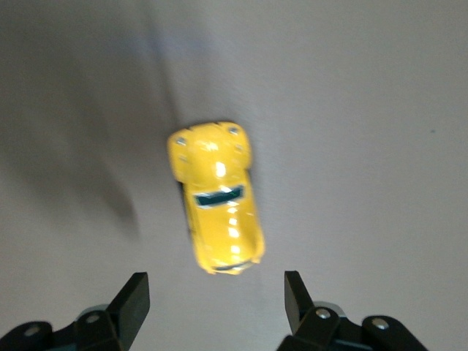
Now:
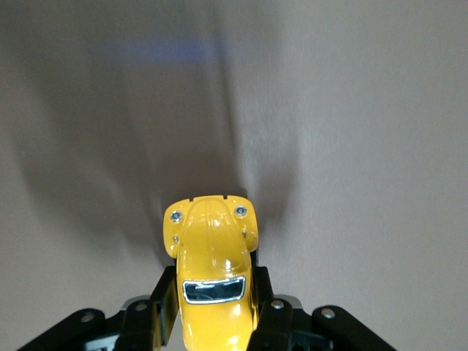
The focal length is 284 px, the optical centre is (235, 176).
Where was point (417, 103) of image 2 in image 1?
[368, 82]
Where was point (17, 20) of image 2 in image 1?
[61, 38]
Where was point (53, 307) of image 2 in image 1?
[93, 278]
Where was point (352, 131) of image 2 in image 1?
[323, 107]
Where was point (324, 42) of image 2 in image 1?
[296, 40]
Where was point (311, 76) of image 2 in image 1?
[289, 67]
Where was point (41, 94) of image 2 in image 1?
[80, 96]
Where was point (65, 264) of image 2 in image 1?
[102, 238]
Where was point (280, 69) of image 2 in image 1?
[266, 63]
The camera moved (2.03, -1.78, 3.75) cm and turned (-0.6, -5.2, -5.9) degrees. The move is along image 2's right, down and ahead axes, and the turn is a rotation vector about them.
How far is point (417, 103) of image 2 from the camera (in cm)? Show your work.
In image 1: (368, 82)
Lens distortion: small
Corrected for the turn = (368, 82) rotated by (0.6, 5.2, 5.9) degrees = (411, 90)
Shift in y = 90 - 103 = -13 px
Pixels from centre = 90 - 176 = -86 px
Depth = (focal length · move down - pixels from centre · move ahead) / shift = (284 · (-1.78) - (-86) · 3.75) / (-13) = (-505.52 - (-322.5)) / (-13) = -183.02 / (-13) = 14.1 cm
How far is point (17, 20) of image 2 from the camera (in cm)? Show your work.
In image 1: (61, 38)
Lens distortion: small
Corrected for the turn = (61, 38) rotated by (0.6, 5.2, 5.9) degrees = (108, 26)
Shift in x = 108 - 17 = 91 px
Pixels from centre = 108 - 235 = -127 px
Depth = (focal length · move right - pixels from centre · move ahead) / shift = (284 · 2.03 - (-127) · 3.75) / 91 = (576.52 - (-476.25)) / 91 = 1052.77 / 91 = 11.6 cm
